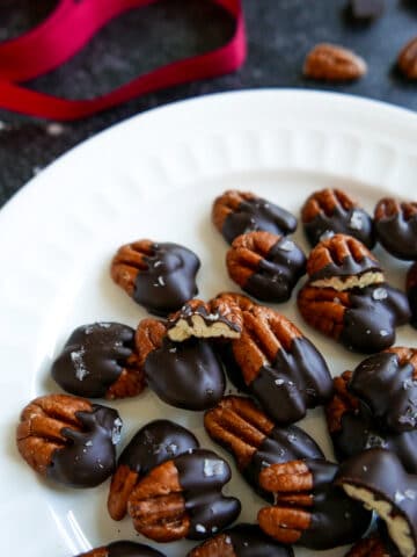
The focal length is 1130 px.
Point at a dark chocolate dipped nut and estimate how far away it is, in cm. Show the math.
Position in the image: (277, 366)
Endpoints: (236, 298), (309, 407)
Span in pixels = sqrt((309 - 236)**2 + (407 - 298)**2) = 131 px
Physical span ~ 3.1 cm
Depth = focal length * physical span / span in pixels = 1130 * 3.1 / 131 = 26.7 cm
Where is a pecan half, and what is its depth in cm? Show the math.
Position in the image: (309, 506)
Endpoints: (260, 478), (361, 534)
Span in pixels = sqrt((361 - 260)**2 + (534 - 478)**2) = 115 px
Physical span ~ 2.6 cm
Depth = focal length * physical span / span in pixels = 1130 * 2.6 / 115 = 25.5 cm
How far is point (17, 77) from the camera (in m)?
0.35
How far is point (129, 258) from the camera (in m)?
0.29
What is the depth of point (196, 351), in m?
0.27
